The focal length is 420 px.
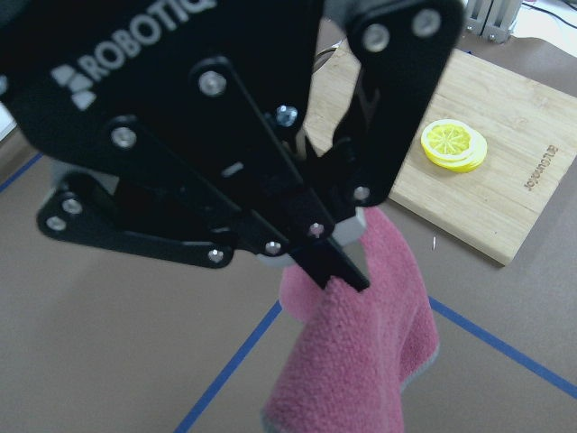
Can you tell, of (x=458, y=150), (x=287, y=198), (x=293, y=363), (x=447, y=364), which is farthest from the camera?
(x=458, y=150)

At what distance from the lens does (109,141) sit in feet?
0.321

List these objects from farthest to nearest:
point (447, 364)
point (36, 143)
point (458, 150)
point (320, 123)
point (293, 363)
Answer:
1. point (320, 123)
2. point (458, 150)
3. point (447, 364)
4. point (293, 363)
5. point (36, 143)

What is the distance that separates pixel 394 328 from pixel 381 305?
19 millimetres

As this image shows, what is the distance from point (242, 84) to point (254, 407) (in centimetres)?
36.7

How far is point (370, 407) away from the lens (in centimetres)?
14.3

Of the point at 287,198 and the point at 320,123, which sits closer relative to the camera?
the point at 287,198

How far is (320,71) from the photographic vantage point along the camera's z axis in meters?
0.567

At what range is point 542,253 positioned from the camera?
430 millimetres

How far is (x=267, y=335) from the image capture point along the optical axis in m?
0.422

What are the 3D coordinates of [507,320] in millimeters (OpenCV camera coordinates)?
(210, 102, 403)

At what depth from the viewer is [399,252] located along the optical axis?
0.198 meters

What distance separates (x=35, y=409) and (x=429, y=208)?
45.3cm

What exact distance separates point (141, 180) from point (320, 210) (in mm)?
51

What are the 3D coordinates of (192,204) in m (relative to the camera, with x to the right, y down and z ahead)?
(-0.027, -0.003, 0.115)

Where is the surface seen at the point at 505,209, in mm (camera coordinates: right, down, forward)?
(229, -6, 442)

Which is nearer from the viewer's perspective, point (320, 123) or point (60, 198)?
point (60, 198)

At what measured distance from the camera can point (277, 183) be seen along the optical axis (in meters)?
0.113

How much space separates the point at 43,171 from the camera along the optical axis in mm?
558

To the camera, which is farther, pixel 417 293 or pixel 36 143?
pixel 417 293

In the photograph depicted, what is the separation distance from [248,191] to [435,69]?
2.22 inches

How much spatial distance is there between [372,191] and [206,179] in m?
0.047

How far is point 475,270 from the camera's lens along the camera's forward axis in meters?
0.429
